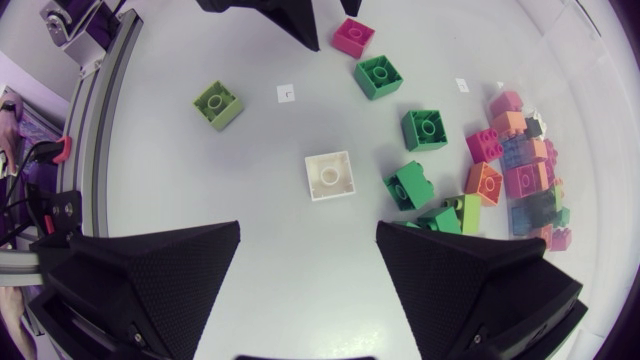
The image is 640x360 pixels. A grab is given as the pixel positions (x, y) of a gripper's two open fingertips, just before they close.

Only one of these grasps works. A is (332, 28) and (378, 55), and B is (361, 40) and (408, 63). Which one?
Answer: A

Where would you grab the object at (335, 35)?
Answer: [[329, 33], [376, 54]]

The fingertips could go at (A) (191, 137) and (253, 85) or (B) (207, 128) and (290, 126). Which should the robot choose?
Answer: A

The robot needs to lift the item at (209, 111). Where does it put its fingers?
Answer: [[200, 133], [238, 85]]

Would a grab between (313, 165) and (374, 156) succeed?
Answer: No

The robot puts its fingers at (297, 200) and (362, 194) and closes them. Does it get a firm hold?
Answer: Yes

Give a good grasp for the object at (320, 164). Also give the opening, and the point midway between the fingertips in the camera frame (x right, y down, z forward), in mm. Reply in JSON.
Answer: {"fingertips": [[294, 185], [360, 173]], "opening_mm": 54, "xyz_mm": [13, 9, 177]}

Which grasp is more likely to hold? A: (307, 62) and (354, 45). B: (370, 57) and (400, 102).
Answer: B

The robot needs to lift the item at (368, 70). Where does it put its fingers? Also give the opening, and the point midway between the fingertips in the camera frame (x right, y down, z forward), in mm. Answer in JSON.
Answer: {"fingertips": [[345, 106], [403, 66]], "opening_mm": 82, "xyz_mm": [62, -79, 196]}

